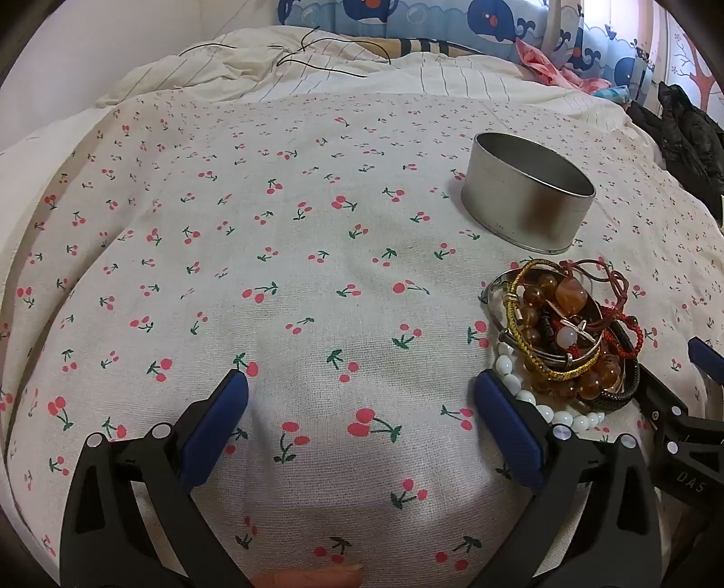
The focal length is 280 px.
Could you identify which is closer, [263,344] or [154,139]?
[263,344]

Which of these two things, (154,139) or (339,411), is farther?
(154,139)

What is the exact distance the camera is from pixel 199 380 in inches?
4.17

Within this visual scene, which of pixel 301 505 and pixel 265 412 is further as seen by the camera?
pixel 265 412

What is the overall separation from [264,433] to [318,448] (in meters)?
0.022

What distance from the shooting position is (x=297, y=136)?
254 millimetres

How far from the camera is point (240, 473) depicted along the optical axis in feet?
0.262

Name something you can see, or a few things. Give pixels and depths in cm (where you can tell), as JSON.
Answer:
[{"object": "cherry-print cotton cloth", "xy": [272, 253], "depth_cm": 16.2}, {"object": "white bead strand", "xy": [543, 407]}, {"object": "round open silver tin", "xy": [527, 199], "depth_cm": 13.8}]

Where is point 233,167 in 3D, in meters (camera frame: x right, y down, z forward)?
(-0.118, -0.118, 0.221)

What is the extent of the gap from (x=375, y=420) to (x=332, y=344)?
0.038 meters

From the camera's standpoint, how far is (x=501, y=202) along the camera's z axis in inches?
5.99

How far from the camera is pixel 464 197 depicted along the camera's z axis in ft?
0.612

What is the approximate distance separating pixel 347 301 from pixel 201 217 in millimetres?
142

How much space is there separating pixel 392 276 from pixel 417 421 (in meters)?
0.077

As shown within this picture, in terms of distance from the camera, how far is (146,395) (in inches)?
3.73

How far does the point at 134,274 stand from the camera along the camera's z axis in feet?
0.477

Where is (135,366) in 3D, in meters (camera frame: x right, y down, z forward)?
(-0.113, 0.036, 0.104)

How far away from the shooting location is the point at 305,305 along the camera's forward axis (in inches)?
5.28
